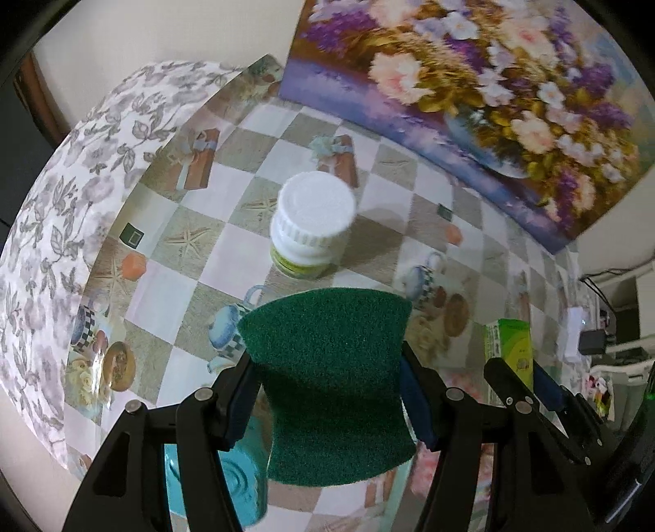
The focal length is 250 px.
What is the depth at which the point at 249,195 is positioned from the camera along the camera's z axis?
0.817 ft

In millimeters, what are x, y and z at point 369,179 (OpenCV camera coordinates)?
(53, -125, 286)

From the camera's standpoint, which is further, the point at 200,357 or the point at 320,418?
the point at 200,357

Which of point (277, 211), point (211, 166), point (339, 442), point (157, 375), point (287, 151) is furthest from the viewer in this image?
point (287, 151)

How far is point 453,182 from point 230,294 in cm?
33.7

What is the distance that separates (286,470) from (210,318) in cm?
16.1

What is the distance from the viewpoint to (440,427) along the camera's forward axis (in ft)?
0.203

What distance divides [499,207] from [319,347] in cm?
40.8

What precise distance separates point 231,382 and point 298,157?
26.8 centimetres

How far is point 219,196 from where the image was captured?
24.1cm

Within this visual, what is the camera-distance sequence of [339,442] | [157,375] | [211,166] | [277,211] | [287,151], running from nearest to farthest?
[339,442] < [277,211] < [157,375] < [211,166] < [287,151]

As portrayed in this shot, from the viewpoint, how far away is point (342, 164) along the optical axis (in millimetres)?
284

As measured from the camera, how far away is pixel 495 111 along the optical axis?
0.706ft

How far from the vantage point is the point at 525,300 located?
301 mm

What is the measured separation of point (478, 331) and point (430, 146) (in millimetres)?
261

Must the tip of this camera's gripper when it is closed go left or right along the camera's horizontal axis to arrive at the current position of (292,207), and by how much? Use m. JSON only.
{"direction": "left", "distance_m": 0.020}

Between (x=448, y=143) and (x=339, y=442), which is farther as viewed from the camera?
(x=448, y=143)

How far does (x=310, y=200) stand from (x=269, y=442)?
21.0 centimetres

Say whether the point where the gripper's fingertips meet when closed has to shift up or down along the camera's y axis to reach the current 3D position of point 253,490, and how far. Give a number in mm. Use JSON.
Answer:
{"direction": "down", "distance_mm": 96}

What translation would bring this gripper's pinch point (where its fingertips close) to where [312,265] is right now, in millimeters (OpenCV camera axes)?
(-10, -46, 56)

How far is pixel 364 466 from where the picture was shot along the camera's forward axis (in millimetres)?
91

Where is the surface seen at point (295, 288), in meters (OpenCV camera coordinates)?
(-0.029, 0.007, 0.237)

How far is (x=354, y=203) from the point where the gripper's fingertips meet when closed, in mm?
90

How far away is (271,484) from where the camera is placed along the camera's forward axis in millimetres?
183

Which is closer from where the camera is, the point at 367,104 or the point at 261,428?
the point at 261,428

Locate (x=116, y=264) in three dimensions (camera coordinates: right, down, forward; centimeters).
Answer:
(-21.3, -1.7, 18.9)

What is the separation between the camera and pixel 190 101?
26.6 cm
